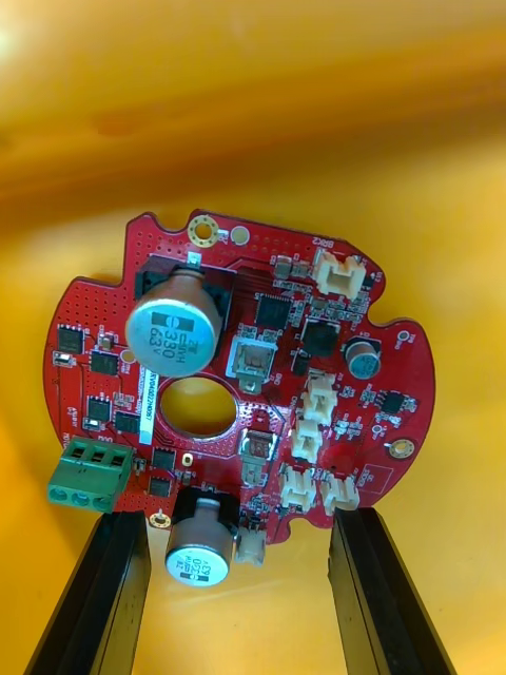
The physical width of the silver cylinder at pixel (176, 327) comes out to 1.8 centimeters.
Comparing how far the silver cylinder at pixel (176, 327) and the green terminal block at pixel (92, 475) are from the camera, the nearer is the silver cylinder.
A string stretched from the green terminal block at pixel (92, 475) to the circuit board at pixel (300, 360) would measure 5.7 centimeters.
From the image, the width of the green terminal block at pixel (92, 475) is estimated at 1.7 centimeters.
